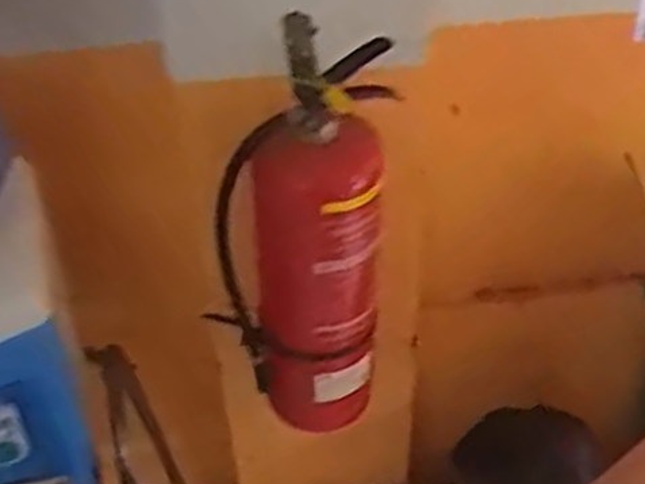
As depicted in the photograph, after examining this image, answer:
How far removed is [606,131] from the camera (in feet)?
4.315

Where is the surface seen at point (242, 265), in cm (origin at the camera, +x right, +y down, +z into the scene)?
(-9.8, 3.0, 121.0)

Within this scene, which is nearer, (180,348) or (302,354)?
(302,354)

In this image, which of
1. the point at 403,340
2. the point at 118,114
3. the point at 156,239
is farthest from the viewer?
the point at 403,340

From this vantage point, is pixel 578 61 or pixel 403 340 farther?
pixel 403 340

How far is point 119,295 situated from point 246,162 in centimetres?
30.4

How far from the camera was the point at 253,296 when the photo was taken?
48.75 inches

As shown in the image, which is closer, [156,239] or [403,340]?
[156,239]

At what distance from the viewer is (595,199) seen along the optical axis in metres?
1.388

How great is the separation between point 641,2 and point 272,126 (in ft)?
1.561

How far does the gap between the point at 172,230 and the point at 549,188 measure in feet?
1.768

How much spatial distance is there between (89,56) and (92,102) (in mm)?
59

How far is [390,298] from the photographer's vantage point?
1.465 m

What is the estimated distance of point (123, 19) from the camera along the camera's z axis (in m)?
1.375

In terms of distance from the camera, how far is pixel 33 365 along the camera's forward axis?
1.004 meters

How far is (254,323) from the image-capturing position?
1253mm

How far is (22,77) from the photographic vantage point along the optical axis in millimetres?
1057

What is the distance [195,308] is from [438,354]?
1.305 ft

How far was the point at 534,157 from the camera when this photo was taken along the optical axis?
1.361 m

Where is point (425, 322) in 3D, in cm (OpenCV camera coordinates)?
(16.1, 12.6, 150.0)

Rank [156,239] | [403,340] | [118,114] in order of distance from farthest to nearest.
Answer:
[403,340] > [156,239] > [118,114]

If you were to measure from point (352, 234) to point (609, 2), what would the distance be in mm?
446

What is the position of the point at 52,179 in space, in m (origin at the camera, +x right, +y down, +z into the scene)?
(-0.326, -0.075, 1.205)
